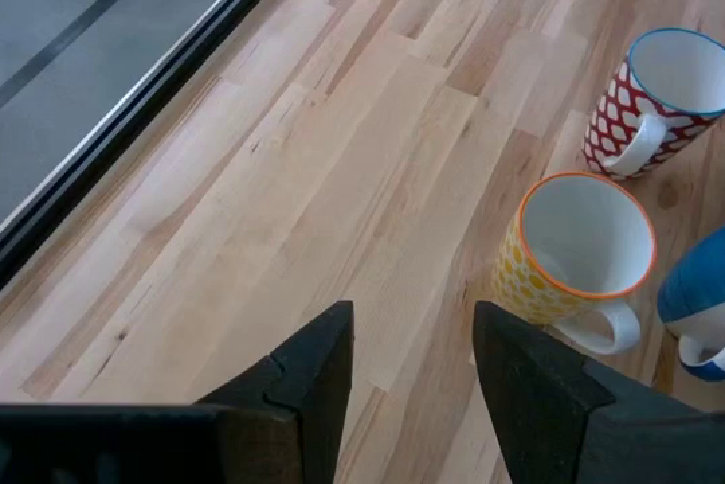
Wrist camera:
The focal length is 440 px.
Input: A curtain is raised over the photo from its bottom edge. Which of the red-and-white patterned mug near [677, 85] or the orange-rimmed mug near [575, 260] gets covered first?
Output: The orange-rimmed mug.
Input: If you index the photo as a matrix with rows counted from the top, does the orange-rimmed mug near [575, 260] sit in a later row than the red-and-white patterned mug near [677, 85]?
Output: Yes.
Input: Imagine wiping the image blank with a sideways stroke beginning at the left border. Does the red-and-white patterned mug near [677, 85] vanish ahead of the centre point?
Output: No.
